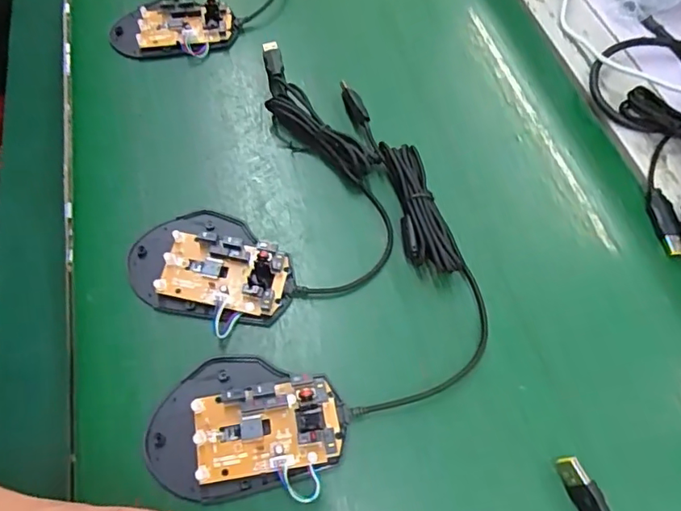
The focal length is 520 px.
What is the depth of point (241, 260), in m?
0.354
